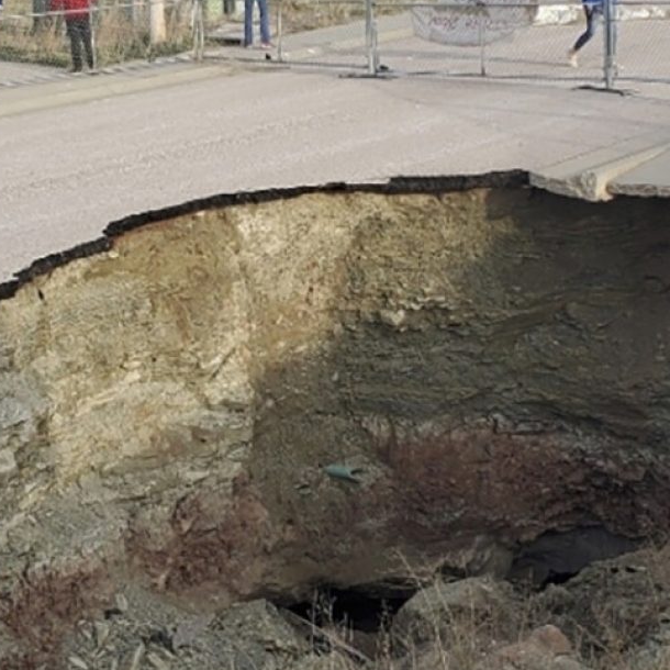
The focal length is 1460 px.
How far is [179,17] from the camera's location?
21.7 meters

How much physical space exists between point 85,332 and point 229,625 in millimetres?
2250

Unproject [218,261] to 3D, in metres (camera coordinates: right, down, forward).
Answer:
(-0.86, -0.54, 10.70)

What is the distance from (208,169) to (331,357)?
194cm

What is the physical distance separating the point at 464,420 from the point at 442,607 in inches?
81.2

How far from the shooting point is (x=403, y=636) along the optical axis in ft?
32.6

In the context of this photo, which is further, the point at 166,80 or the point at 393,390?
the point at 166,80

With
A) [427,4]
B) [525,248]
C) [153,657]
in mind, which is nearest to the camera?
[153,657]

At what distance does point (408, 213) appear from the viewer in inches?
446

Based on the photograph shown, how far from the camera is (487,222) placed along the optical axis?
37.3 feet

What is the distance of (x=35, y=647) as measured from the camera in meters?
8.91

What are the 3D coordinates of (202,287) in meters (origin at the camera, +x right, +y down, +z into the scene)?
(-0.95, -0.34, 10.55)

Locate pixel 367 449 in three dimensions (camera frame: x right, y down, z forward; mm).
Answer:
(256, 906, 11654)

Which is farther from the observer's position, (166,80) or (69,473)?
(166,80)

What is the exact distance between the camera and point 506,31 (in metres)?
17.2

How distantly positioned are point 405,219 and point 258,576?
2932 mm

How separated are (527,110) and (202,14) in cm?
721

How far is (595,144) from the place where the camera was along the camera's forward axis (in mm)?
12558

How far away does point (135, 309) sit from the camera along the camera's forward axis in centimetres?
1005

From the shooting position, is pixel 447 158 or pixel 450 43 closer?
pixel 447 158

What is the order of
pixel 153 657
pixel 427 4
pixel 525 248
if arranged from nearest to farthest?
pixel 153 657
pixel 525 248
pixel 427 4

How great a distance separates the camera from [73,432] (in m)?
9.52

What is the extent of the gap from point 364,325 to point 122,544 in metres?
2.80
